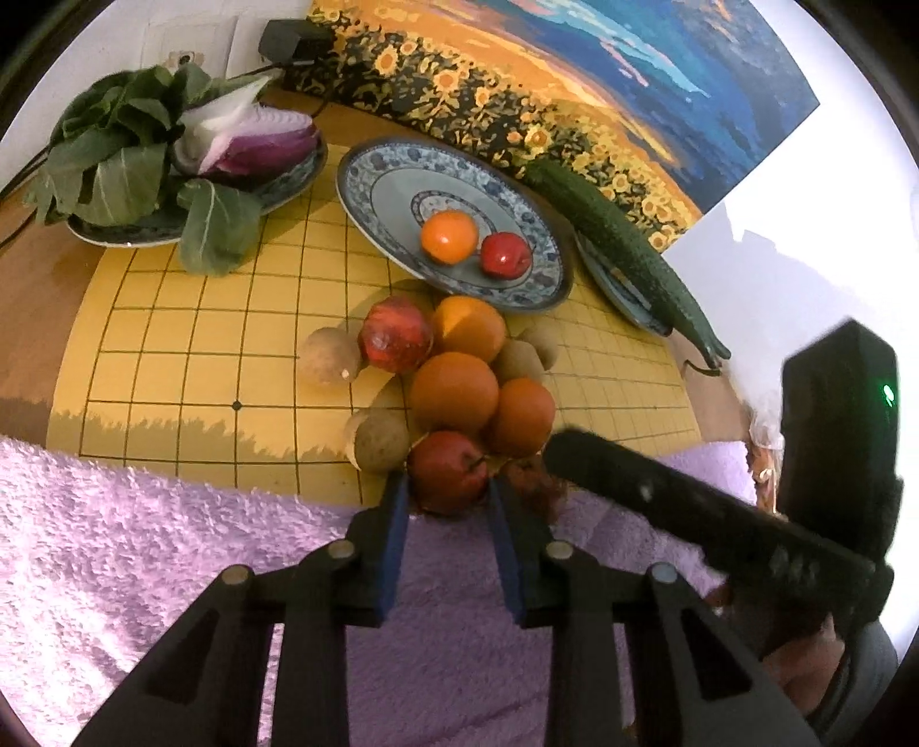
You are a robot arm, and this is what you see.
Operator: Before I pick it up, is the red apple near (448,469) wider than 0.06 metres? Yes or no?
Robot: no
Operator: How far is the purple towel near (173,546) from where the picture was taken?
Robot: 8.1 centimetres
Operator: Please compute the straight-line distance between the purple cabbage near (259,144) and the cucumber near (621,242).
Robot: 28.7 centimetres
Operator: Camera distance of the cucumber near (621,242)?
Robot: 26.5 centimetres
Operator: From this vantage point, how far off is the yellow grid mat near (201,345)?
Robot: 12.1 centimetres
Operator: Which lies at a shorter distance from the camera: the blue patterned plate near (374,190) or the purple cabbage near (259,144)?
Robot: the purple cabbage
